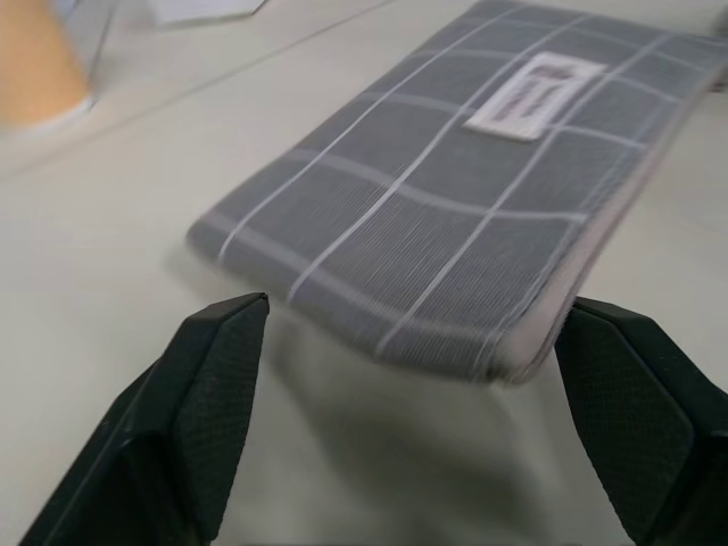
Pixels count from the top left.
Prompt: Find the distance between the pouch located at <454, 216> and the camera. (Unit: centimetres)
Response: 12.1

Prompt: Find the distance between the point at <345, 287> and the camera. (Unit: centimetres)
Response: 11.3

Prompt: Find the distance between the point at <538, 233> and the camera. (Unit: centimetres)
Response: 10.8

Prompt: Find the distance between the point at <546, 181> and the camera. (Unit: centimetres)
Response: 12.3

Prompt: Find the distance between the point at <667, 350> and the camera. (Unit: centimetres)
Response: 6.9

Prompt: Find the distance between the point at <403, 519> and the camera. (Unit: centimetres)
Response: 9.5

